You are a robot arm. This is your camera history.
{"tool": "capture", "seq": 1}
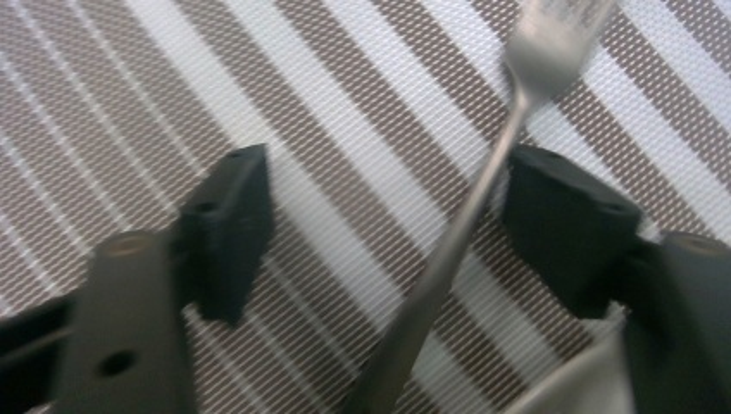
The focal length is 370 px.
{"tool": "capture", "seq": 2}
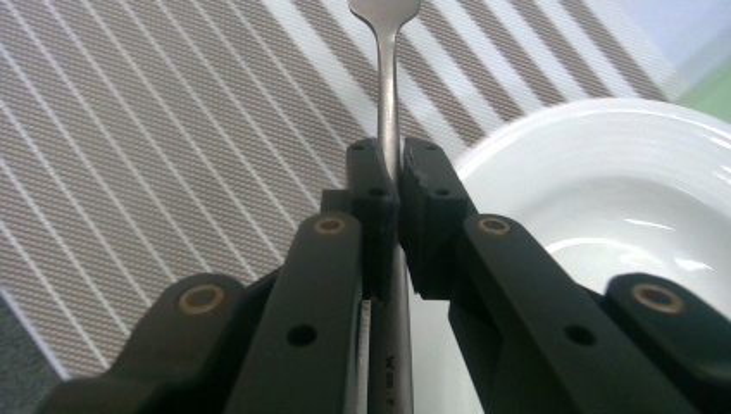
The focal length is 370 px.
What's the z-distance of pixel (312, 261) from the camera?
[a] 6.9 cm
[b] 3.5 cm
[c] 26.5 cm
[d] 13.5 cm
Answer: [a] 6.9 cm
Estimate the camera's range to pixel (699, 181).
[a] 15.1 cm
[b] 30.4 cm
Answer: [a] 15.1 cm
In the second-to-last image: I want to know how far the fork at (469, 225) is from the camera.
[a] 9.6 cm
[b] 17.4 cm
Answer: [a] 9.6 cm
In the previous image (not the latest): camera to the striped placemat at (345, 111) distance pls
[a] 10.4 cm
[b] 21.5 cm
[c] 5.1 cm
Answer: [a] 10.4 cm
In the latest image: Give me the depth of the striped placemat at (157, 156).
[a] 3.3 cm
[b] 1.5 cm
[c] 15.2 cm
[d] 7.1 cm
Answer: [c] 15.2 cm
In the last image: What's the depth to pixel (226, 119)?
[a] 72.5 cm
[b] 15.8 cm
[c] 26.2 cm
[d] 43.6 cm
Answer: [b] 15.8 cm
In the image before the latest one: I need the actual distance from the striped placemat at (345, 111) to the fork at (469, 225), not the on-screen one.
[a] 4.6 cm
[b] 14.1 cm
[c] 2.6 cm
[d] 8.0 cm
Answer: [a] 4.6 cm
